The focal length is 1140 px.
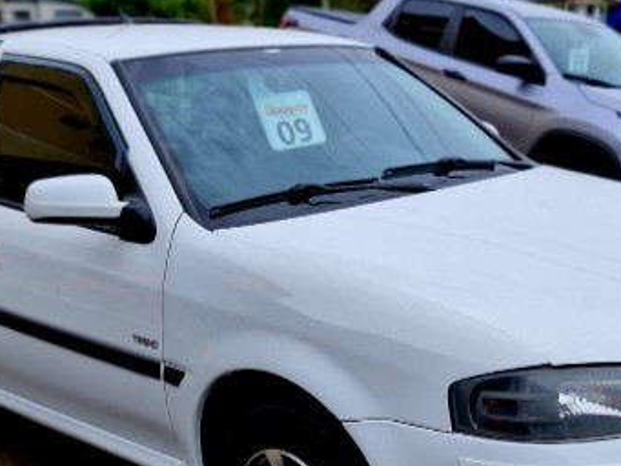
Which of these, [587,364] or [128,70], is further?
[128,70]

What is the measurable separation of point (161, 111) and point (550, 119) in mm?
5468

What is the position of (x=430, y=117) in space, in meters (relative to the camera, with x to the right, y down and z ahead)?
(0.47, -0.44, 4.47)

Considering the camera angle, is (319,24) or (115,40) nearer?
(115,40)

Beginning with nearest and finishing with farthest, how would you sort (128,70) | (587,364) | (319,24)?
(587,364), (128,70), (319,24)

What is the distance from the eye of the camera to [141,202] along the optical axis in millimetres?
3516

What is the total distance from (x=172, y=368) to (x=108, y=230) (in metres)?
0.50

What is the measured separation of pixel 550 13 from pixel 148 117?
679 cm

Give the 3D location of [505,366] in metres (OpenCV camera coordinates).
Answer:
(0.46, 0.31, 2.64)

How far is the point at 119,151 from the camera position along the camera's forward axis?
12.2 ft

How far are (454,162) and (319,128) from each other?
534mm

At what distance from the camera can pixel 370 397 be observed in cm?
282

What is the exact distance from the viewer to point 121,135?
373 centimetres

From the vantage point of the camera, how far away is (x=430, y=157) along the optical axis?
4.17 m

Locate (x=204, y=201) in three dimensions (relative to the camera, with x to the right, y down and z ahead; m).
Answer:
(-0.32, -0.09, 3.50)

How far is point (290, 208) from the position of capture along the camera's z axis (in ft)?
11.5

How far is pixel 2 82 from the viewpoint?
14.3ft

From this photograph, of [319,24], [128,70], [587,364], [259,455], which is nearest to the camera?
[587,364]

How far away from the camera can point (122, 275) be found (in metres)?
3.55

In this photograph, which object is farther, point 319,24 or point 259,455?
point 319,24

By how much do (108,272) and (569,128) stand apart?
18.5 ft

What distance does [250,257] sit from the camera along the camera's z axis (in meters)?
3.20

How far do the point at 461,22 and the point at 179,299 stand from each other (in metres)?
6.89
